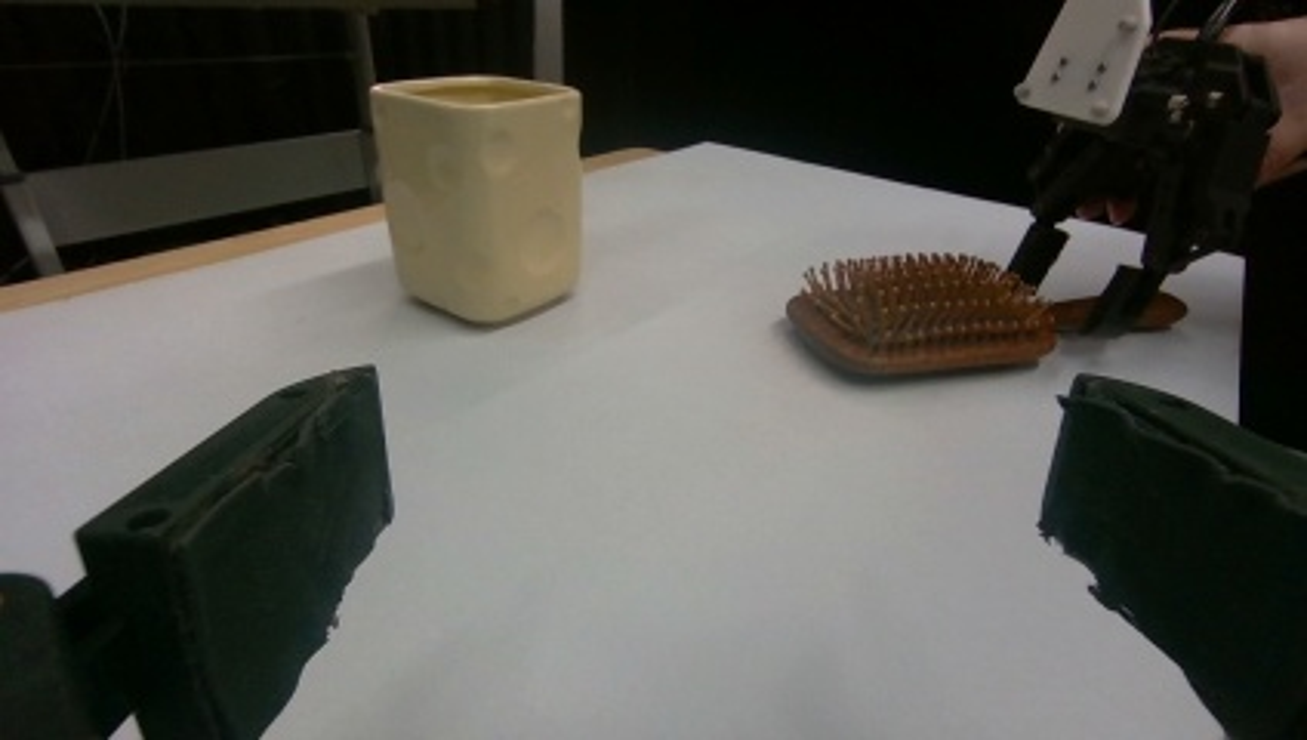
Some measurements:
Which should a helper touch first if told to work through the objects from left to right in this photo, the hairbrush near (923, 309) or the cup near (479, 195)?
the cup
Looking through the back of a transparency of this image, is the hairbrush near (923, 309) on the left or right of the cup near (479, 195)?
left
